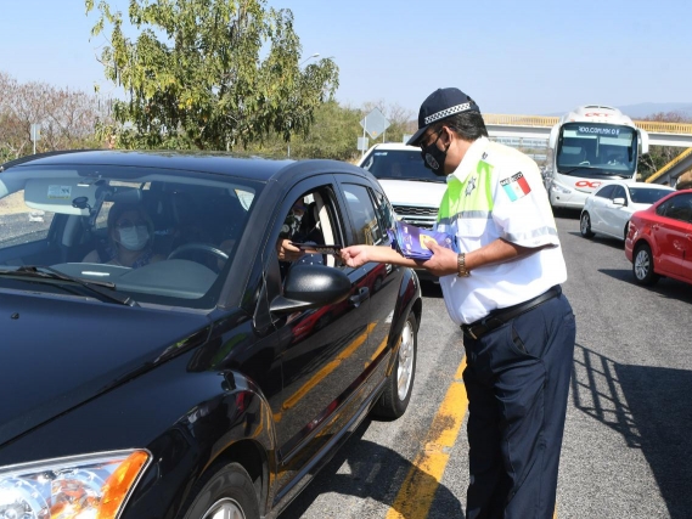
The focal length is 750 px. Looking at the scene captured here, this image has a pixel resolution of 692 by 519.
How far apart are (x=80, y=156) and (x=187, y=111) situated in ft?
35.5

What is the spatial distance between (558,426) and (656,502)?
1493mm

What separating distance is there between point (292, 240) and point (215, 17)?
1148cm

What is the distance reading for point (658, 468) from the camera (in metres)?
4.39

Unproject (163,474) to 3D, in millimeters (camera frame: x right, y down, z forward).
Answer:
(-493, 582, 2014)

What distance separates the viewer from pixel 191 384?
2.30m

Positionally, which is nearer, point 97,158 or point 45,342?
point 45,342

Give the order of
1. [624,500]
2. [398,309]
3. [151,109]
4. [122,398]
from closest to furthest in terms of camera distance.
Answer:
1. [122,398]
2. [624,500]
3. [398,309]
4. [151,109]

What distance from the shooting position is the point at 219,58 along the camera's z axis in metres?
14.1

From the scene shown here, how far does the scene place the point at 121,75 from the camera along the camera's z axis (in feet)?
44.2

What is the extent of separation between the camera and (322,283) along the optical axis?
2925 mm

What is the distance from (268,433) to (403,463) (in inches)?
73.8

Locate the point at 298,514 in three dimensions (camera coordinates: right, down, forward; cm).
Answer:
(-23, 124, 362)

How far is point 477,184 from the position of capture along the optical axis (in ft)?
8.98

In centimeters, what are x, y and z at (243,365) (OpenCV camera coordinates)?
(-35, 37, 259)

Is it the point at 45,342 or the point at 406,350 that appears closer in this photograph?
the point at 45,342

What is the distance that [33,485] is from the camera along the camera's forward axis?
1.79 metres

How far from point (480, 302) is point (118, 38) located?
12.4 metres

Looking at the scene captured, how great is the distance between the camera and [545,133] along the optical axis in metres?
45.2

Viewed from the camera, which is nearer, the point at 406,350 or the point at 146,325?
the point at 146,325

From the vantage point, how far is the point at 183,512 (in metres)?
2.10

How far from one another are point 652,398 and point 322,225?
10.6 feet

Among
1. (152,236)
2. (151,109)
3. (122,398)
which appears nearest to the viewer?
(122,398)
